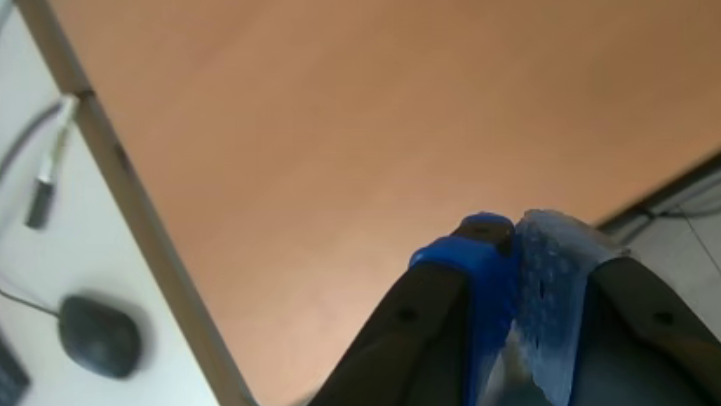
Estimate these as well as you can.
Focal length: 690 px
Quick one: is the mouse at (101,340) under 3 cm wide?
Nope
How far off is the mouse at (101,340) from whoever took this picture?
57.5 cm
